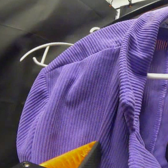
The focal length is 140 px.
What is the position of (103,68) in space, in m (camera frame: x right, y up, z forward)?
(0.021, 0.020, 0.152)

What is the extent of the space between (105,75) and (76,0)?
0.92 m

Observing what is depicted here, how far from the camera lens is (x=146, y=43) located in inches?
5.13

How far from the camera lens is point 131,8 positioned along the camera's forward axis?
3.254 ft

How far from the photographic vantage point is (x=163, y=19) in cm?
13.4

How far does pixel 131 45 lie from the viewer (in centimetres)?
13.7

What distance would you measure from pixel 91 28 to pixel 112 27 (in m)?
0.83

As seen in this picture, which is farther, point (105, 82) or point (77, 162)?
point (105, 82)

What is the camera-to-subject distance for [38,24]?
664mm

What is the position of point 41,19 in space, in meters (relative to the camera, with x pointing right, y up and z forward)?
(-0.266, 0.379, 0.670)

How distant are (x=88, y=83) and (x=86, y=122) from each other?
0.05 metres

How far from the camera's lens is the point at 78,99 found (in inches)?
6.22

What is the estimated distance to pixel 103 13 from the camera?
1.00 metres

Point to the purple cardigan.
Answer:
(102, 93)

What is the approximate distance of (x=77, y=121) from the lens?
15.3cm

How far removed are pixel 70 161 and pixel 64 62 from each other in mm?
134

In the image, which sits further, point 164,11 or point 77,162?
point 164,11

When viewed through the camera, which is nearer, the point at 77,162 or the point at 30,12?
the point at 77,162
